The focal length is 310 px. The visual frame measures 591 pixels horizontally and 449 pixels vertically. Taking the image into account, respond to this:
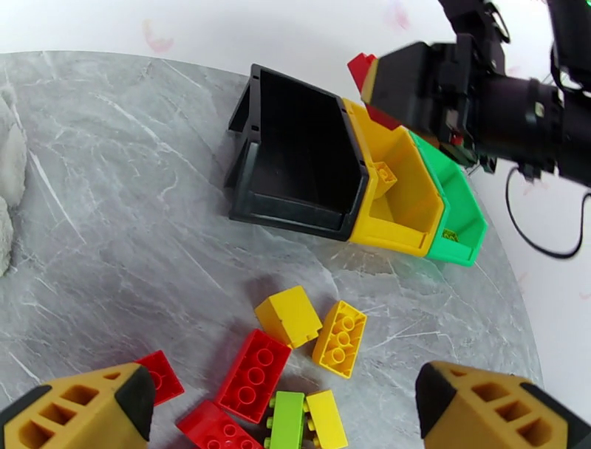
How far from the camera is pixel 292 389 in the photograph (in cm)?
22.6

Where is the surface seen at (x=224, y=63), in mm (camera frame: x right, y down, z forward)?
(-97, -257, 414)

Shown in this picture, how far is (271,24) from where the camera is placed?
1.219ft

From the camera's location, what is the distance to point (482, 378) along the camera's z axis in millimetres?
70

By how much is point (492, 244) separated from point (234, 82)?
1.926 feet

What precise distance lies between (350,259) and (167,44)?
15.26 inches

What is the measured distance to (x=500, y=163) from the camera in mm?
644

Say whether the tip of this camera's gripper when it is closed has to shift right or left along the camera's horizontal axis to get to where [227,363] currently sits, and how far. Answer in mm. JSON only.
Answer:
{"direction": "left", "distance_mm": 47}

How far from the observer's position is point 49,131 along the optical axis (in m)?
0.234

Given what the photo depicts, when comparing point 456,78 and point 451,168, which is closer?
point 456,78

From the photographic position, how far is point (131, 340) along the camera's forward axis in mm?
191

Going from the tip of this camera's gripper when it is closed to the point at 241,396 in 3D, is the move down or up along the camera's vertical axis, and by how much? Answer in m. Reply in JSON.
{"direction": "down", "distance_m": 0.065}

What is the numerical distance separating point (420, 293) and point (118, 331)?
0.332m

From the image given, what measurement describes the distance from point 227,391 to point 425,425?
0.145 m

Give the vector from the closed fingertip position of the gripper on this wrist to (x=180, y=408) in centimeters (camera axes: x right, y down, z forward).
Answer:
(-7.7, 7.5, 9.1)

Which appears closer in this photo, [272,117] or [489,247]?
[272,117]

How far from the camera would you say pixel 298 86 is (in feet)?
1.095

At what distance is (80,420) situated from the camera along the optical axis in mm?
50

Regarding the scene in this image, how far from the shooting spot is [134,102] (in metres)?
0.308

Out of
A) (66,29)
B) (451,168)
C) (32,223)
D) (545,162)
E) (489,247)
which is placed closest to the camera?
(545,162)

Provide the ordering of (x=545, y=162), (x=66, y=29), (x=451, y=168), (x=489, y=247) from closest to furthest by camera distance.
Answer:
(x=545, y=162)
(x=66, y=29)
(x=451, y=168)
(x=489, y=247)

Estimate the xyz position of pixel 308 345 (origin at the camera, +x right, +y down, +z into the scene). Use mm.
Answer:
(18, 97, 254)

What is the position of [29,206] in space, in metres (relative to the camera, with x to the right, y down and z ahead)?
(-0.223, -0.022, 0.193)

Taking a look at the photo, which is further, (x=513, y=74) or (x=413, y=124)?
(x=513, y=74)

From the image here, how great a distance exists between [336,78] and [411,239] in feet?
1.010

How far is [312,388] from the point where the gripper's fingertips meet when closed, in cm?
16.6
